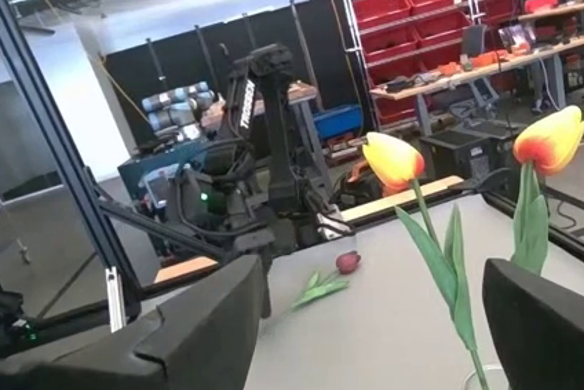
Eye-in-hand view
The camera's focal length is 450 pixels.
1. With 12 o'clock as straight ahead, which is closer to the direction of the broad green leaf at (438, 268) for a viewer in front of the camera looking back at it: 9 o'clock or 3 o'clock?
9 o'clock
2. Going to the broad green leaf and then back again, does the gripper move leftward first, in the camera's view?
No
